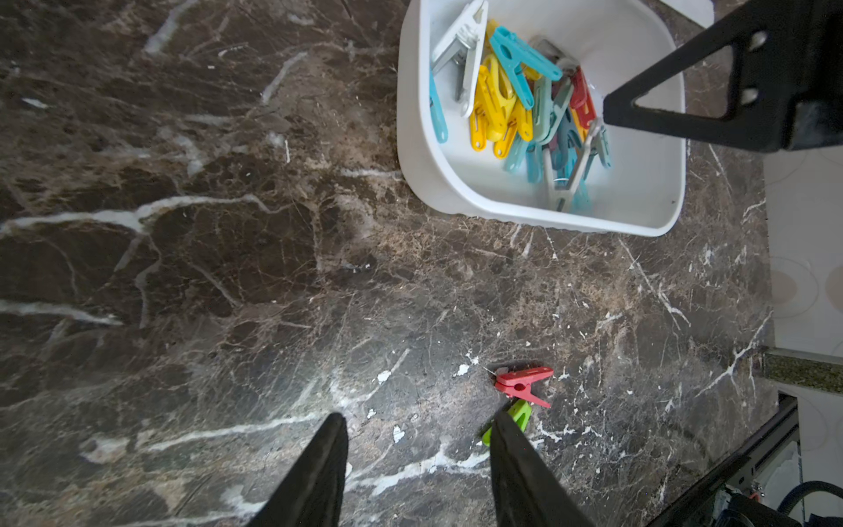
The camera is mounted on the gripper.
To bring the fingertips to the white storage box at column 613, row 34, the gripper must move 0.160 m right, 0.136 m up and 0.230 m forward.
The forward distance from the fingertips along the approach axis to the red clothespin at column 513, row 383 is 0.102 m.
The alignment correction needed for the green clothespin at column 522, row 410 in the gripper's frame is 0.085 m right and 0.117 m down.
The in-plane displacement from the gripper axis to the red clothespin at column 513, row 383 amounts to 0.075 m right and 0.092 m down.
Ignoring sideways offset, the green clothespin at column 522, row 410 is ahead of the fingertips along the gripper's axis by 0.098 m.
